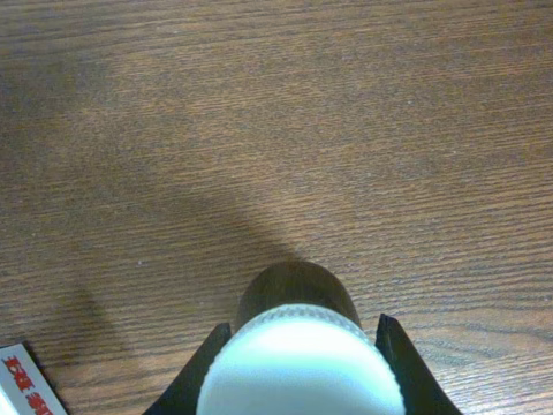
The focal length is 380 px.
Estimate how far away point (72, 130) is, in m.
0.171
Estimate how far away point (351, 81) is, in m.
0.188
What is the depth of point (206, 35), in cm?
18.8
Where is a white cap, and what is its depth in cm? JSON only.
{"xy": [300, 364], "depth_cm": 5.8}
